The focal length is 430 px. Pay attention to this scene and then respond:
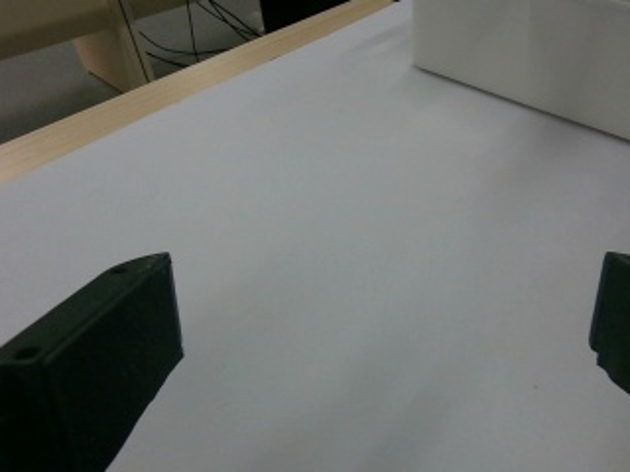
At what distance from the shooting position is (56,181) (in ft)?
1.054

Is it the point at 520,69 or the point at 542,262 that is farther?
the point at 520,69

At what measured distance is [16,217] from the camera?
29.5 cm

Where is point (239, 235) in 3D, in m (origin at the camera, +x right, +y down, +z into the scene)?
(-0.047, -0.001, 0.275)

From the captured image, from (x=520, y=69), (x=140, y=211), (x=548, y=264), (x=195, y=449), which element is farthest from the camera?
(x=520, y=69)

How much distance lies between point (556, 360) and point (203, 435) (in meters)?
0.169

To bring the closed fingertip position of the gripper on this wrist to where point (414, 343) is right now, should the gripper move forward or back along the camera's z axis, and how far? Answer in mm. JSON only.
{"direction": "forward", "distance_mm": 101}

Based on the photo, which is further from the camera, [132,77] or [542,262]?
[132,77]

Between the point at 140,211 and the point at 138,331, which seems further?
the point at 140,211

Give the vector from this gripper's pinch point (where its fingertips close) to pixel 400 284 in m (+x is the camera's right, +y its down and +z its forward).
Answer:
(0.030, 0.020, 0.128)

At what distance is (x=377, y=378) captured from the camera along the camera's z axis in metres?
0.201

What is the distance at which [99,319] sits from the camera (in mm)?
69

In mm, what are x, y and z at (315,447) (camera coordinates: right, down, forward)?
(1, 90, 182)

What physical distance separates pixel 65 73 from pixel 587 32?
2.269m

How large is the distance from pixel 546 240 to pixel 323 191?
14.9cm

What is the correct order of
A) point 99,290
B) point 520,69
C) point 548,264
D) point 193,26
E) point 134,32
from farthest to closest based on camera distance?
point 193,26
point 134,32
point 520,69
point 548,264
point 99,290

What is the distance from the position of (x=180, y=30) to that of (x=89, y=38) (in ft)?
1.490

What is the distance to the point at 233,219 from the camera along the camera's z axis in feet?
0.935

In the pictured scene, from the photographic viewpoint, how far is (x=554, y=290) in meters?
0.231

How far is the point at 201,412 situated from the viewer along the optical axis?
196 millimetres

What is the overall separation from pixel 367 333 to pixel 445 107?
0.245 m

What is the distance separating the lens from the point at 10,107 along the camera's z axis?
1829 millimetres

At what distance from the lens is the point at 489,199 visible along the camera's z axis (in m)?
0.286

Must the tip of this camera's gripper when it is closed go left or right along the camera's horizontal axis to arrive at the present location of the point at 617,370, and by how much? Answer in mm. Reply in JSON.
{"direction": "right", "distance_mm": 45}

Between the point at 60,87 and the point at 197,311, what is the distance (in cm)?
211.3

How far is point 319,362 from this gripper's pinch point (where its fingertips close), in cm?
11.2

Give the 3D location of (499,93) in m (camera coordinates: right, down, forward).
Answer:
(0.163, -0.126, 0.365)
